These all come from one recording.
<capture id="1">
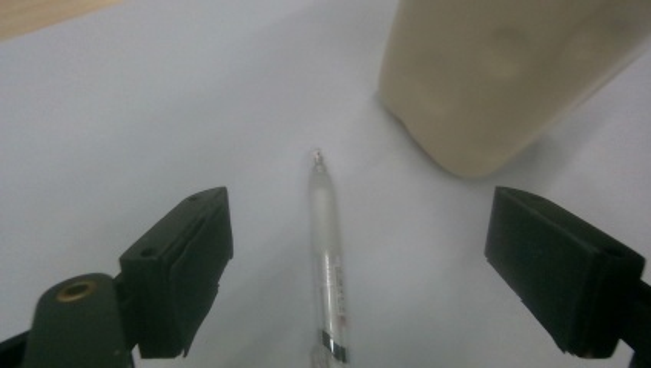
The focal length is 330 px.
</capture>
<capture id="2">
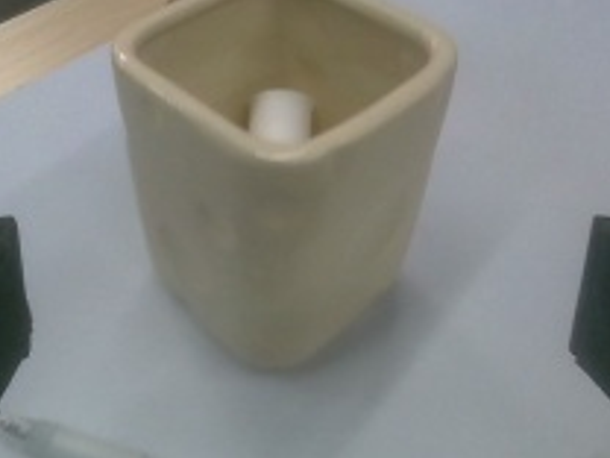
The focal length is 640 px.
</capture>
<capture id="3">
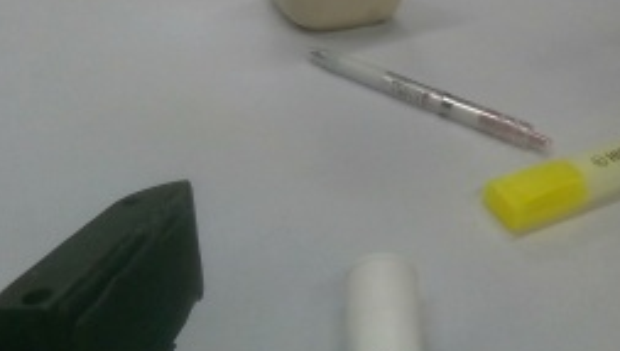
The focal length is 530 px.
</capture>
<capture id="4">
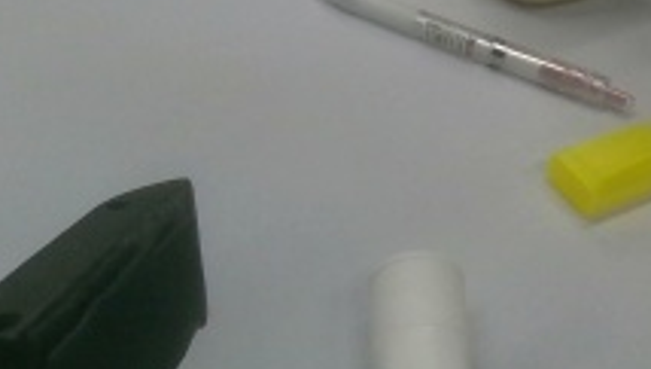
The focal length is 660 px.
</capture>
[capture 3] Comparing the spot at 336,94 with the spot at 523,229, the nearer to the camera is the spot at 523,229.
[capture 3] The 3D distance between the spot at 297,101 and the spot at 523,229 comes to 0.135 m.
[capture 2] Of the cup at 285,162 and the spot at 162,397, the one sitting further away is the spot at 162,397.
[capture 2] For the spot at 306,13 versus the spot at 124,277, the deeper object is the spot at 124,277.
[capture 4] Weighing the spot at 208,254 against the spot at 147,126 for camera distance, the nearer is the spot at 208,254.
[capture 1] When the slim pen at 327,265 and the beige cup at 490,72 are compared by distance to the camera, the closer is the beige cup.
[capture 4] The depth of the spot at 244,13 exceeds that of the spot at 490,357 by 0.127 m.
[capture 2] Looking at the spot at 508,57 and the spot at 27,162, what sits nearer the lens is the spot at 27,162.
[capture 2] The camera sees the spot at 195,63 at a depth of 0.207 m.
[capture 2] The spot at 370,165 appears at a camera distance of 0.171 m.
